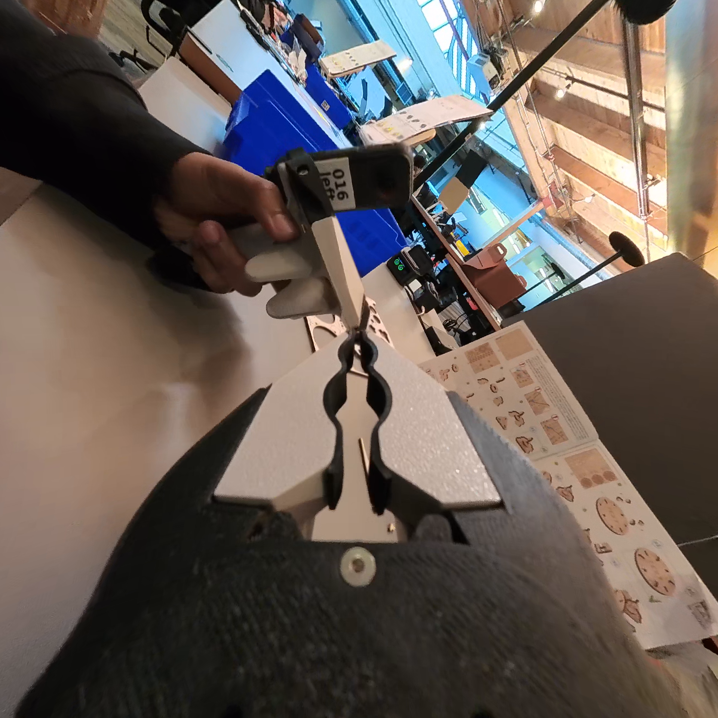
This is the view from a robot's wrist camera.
nearer to lens (point 183,476 / point 619,60): Point 183,476.
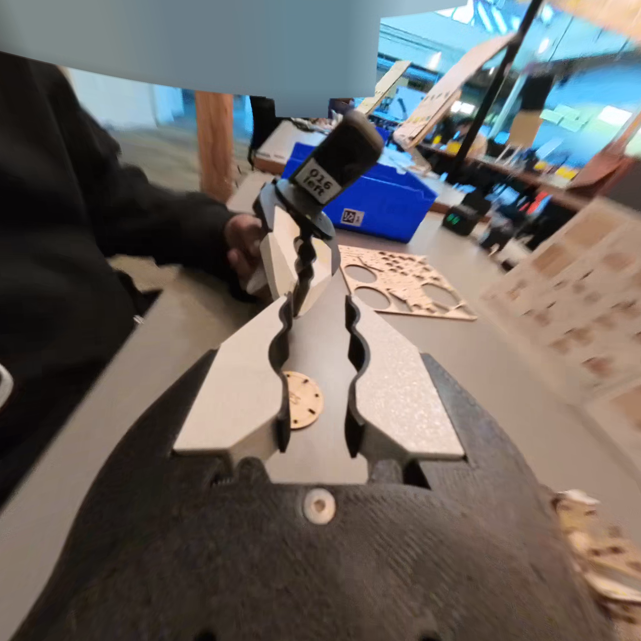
nearer to lens (point 282,236 / point 556,318): Point 282,236.
